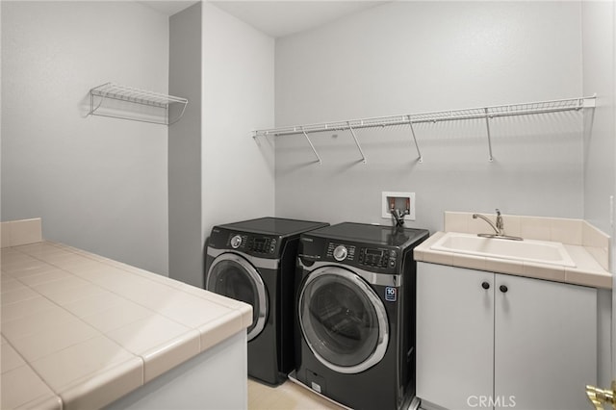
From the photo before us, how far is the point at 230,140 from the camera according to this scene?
2598mm

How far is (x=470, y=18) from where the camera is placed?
2.07 meters

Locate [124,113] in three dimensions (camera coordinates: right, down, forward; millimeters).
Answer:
(-1320, -662, 2314)

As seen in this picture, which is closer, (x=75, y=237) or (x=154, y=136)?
(x=75, y=237)

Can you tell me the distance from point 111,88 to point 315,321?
201 cm

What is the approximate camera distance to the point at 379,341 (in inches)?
66.8

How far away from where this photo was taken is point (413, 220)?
7.63ft

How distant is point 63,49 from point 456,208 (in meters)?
2.70

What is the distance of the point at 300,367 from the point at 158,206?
5.29 ft

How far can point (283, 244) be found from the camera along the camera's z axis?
2047 mm

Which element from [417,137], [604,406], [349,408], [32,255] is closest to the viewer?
[604,406]

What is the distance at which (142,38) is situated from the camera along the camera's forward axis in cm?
242

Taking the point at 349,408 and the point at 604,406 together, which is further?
the point at 349,408

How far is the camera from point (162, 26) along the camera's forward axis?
254 centimetres

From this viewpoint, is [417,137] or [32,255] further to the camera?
[417,137]

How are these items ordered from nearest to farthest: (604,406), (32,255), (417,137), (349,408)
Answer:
(604,406), (32,255), (349,408), (417,137)

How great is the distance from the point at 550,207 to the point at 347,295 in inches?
50.7

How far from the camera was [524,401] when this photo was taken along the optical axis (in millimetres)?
1482

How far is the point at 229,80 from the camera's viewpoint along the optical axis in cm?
258

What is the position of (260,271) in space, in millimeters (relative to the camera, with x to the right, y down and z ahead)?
(-305, 428, 2057)

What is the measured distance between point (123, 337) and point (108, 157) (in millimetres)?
1865

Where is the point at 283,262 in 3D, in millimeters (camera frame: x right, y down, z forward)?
(-156, 363, 2039)

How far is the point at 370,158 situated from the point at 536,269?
136cm
